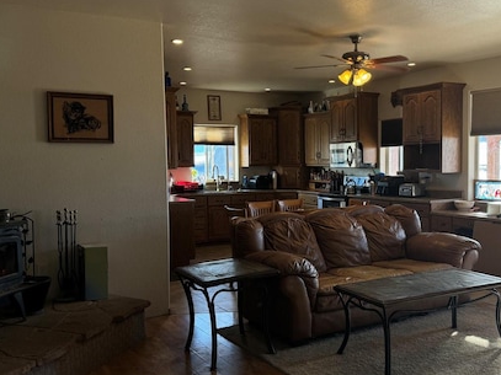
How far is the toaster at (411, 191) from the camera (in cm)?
733.6
